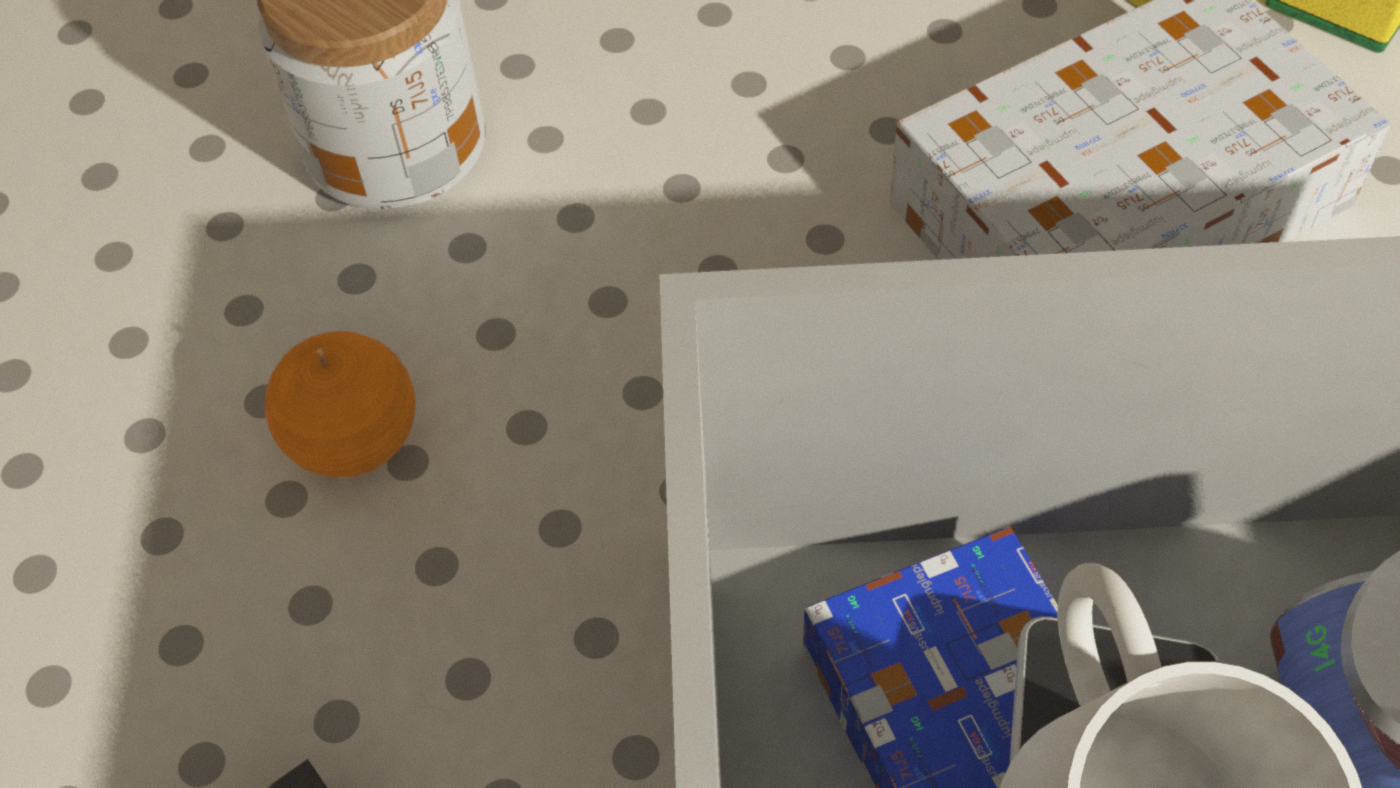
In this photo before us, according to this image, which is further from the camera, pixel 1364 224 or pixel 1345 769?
pixel 1364 224

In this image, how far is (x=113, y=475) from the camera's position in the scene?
2.259 feet

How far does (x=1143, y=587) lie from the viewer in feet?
2.101

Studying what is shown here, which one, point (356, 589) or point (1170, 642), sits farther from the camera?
point (356, 589)

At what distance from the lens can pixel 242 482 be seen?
68.5 cm

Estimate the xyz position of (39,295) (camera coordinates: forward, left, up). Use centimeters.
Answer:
(74.3, 30.0, 4.5)

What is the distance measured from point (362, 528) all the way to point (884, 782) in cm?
23.8

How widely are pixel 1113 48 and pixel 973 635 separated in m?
0.289

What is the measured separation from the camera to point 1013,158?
0.695m

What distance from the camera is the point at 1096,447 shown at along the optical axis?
601mm

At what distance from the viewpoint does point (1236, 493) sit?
2.080 ft

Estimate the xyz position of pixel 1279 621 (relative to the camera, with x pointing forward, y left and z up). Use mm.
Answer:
(584, -207, -81)

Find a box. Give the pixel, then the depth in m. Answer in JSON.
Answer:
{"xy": [1139, 141], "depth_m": 0.698}

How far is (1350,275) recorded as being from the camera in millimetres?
520

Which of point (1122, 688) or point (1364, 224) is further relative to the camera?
point (1364, 224)

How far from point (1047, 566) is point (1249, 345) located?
137mm

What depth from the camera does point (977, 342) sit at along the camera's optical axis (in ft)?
1.780

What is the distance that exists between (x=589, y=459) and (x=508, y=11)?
0.273 m
